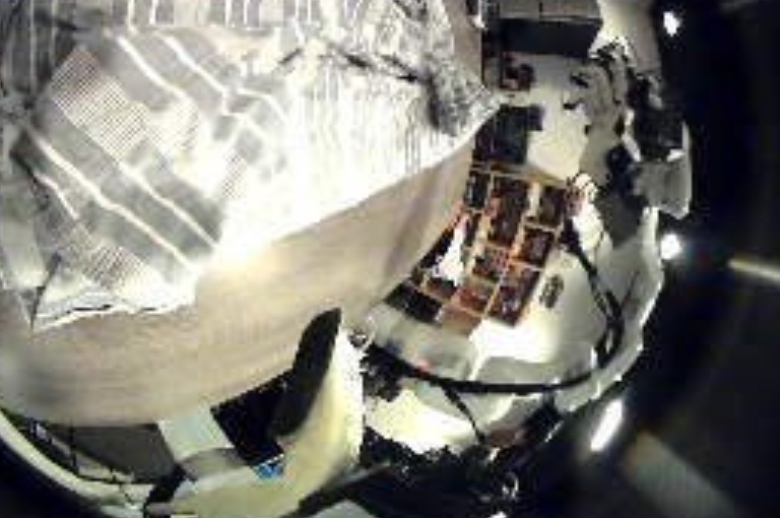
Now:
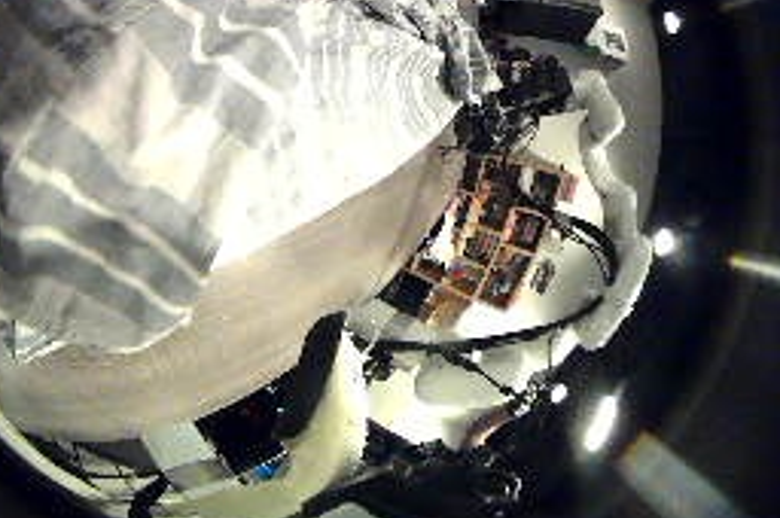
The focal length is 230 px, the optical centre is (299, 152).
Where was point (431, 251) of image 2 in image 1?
[439, 268]
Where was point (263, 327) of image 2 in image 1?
[286, 308]
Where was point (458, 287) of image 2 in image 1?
[467, 305]
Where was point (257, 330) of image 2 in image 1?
[281, 310]
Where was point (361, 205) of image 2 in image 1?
[366, 211]
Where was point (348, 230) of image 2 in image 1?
[356, 230]
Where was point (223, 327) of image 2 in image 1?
[257, 303]
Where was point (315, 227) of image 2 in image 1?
[329, 224]
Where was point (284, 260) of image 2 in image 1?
[306, 249]
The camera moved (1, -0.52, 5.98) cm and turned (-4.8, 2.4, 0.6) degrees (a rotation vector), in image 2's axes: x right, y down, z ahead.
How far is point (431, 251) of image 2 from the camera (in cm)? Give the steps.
Same point in image 1: (439, 268)
Lens distortion: too large to triangulate
Depth ≈ 142.2 cm
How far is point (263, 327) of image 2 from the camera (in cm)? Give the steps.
Same point in image 1: (286, 308)
Lens distortion: too large to triangulate
Depth ≈ 17.2 cm
